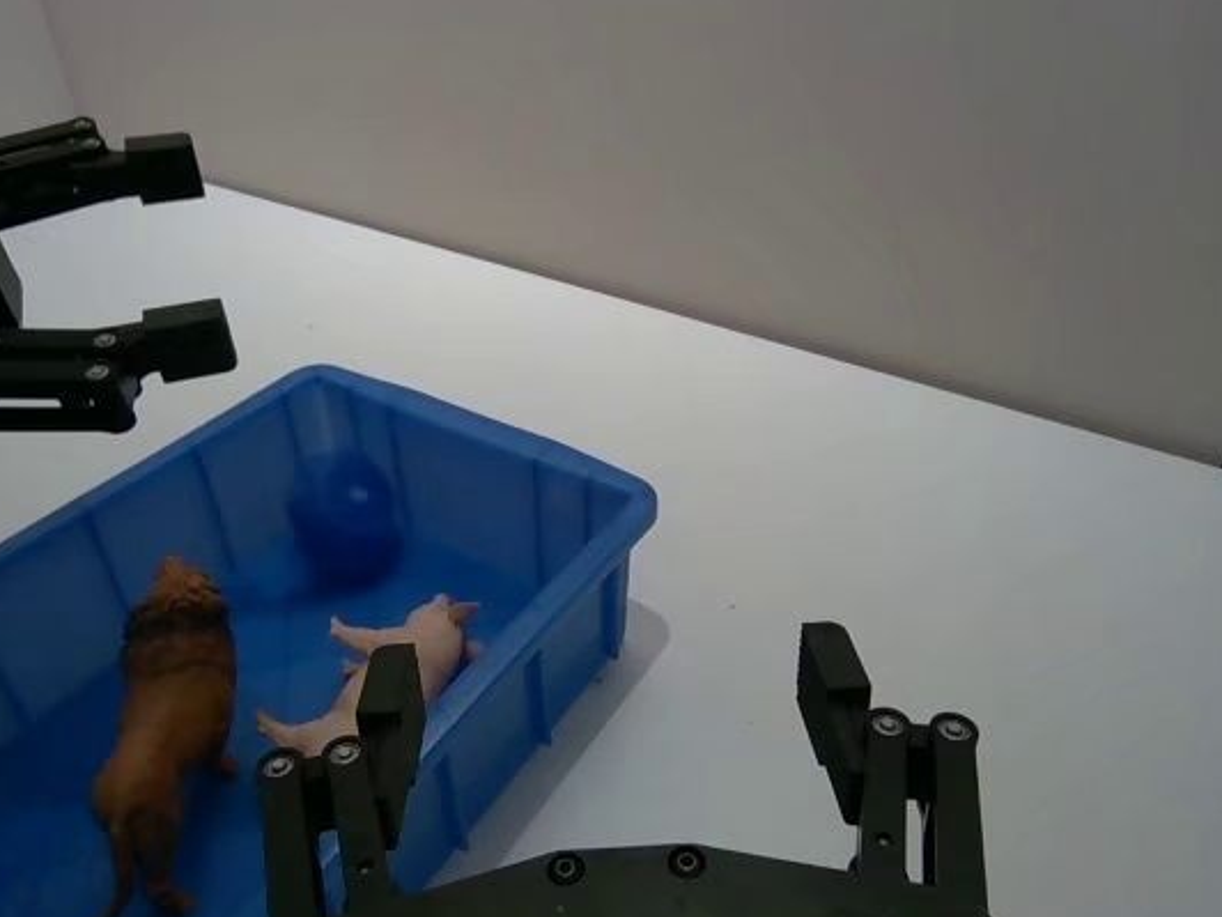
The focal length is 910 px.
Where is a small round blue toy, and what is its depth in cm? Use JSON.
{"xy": [341, 506], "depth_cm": 37.3}
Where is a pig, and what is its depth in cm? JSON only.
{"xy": [437, 623], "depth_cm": 33.3}
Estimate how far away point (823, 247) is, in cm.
52.3
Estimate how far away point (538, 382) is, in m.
0.526
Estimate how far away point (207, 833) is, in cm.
29.5
